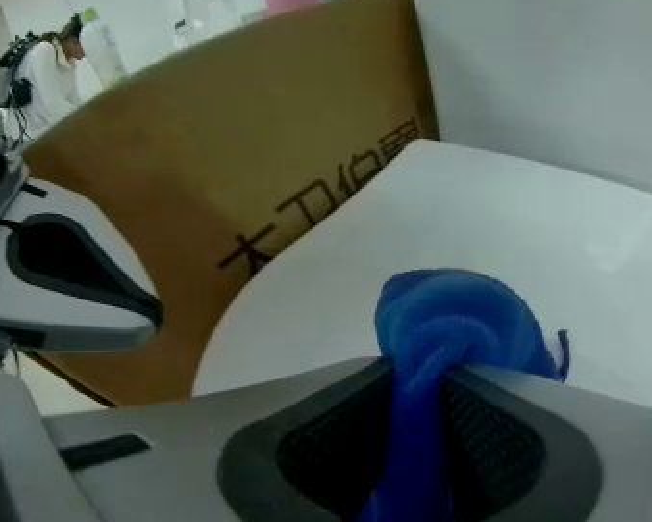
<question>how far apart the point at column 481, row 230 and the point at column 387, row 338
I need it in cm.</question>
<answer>My estimate is 18.2 centimetres.</answer>
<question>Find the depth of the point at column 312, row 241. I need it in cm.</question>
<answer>The point at column 312, row 241 sits about 35.1 centimetres away.</answer>
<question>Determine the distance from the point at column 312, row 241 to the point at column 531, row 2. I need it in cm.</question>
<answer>Roughly 34.7 centimetres in a straight line.</answer>
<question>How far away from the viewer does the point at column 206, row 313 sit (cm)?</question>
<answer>Roughly 35.6 centimetres.</answer>
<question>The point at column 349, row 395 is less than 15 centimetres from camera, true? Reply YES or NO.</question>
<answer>YES</answer>
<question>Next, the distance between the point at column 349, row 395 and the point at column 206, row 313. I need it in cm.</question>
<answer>approx 31.0 centimetres</answer>
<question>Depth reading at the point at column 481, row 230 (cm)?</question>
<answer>Estimated at 23.7 centimetres.</answer>
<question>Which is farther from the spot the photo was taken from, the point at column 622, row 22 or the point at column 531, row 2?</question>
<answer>The more distant is the point at column 531, row 2.</answer>
